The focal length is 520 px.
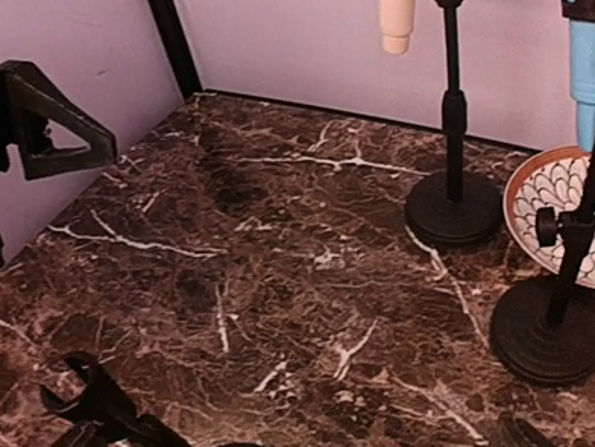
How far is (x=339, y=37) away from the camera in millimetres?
675

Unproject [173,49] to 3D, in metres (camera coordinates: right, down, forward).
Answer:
(-0.214, -0.298, 0.845)

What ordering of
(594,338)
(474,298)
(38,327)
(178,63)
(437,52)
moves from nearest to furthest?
(594,338) < (474,298) < (38,327) < (437,52) < (178,63)

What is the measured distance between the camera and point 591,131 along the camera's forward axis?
0.943ft

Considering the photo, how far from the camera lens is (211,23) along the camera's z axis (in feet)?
2.575

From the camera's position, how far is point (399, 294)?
0.493m

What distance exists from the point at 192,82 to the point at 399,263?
559 millimetres

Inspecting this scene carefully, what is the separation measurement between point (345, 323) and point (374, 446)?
0.127m

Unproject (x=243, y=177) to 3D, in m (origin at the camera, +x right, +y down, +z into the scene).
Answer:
(-0.070, -0.060, 0.669)

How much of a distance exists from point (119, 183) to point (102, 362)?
30.4cm

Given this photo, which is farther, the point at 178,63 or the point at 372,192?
the point at 178,63

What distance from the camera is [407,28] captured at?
421mm

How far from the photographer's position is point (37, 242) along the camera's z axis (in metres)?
0.661

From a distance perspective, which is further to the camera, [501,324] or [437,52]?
[437,52]

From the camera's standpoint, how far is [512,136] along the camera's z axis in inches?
24.75

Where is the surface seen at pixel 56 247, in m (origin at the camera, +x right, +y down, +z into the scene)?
(-0.321, 0.035, 0.645)

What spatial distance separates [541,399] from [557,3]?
0.397 metres

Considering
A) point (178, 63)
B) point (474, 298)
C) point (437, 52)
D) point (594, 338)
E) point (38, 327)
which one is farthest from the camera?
point (178, 63)

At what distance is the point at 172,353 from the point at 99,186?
33.6cm

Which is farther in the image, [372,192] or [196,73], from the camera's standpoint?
[196,73]

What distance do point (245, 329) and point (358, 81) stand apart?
39.3cm

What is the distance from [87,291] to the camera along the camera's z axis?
0.577m

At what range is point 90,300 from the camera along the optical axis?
56.4 cm
